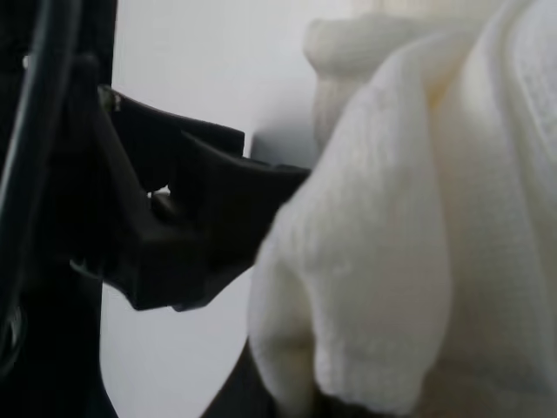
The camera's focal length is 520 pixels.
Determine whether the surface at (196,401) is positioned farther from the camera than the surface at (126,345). nope
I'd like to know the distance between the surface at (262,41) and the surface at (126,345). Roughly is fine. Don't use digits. three hundred fifteen millimetres
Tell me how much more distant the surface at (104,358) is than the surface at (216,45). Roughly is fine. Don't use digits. two hundred twenty millimetres
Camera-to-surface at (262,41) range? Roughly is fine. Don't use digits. two hundred seventy-four millimetres
